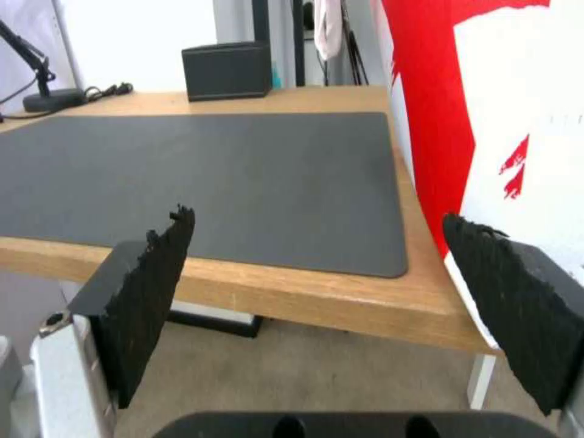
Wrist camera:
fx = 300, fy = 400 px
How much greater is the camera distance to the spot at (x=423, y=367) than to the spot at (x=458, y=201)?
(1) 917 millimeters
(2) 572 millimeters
(1)
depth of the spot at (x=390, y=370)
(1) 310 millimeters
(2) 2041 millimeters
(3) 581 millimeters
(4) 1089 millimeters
(4)
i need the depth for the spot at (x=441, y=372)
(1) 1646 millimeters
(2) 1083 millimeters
(2)
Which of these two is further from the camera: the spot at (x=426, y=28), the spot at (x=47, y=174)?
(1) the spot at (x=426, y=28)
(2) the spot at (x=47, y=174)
(2)
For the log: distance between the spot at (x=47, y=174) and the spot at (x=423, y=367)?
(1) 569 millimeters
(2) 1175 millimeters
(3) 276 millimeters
(2)
